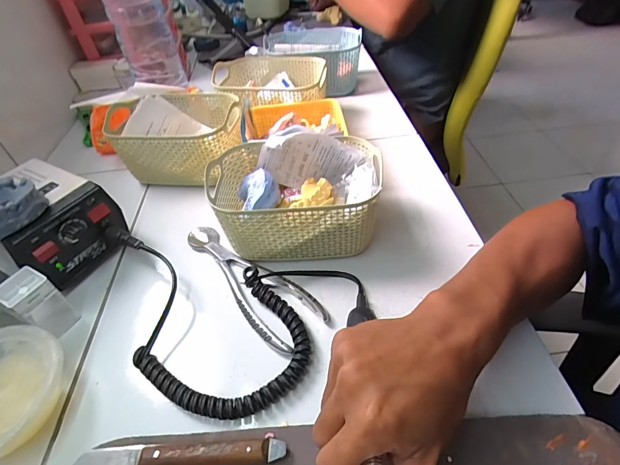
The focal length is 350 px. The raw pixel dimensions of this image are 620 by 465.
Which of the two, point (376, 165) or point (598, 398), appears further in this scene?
point (598, 398)

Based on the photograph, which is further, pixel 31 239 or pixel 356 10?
pixel 356 10

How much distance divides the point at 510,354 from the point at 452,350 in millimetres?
97

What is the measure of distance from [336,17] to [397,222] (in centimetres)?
78.8

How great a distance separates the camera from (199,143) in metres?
0.425

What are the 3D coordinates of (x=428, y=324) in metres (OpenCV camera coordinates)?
(0.080, 0.062, 0.236)

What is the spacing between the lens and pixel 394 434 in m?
0.181

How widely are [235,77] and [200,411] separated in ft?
1.674

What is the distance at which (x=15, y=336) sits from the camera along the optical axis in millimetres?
296

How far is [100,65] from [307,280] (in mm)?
607

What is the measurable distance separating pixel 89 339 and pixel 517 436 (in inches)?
14.51

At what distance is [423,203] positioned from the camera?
41.9cm

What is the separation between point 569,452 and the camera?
23.9cm

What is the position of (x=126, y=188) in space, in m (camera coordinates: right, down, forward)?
(-0.261, -0.062, 0.500)

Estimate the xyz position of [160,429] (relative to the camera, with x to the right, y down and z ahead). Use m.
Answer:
(-0.115, 0.151, 0.270)

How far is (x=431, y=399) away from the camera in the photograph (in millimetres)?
197

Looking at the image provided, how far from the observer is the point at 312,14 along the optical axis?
101.2 cm

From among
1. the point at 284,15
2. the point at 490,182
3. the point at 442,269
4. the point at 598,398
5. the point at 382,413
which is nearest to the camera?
the point at 382,413

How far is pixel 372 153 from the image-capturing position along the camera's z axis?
367mm

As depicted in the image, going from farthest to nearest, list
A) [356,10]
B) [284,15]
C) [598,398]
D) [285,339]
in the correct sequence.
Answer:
1. [284,15]
2. [356,10]
3. [598,398]
4. [285,339]

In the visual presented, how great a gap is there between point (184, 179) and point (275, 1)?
75.1cm

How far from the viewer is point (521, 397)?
10.49 inches

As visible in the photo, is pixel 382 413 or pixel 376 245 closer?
pixel 382 413
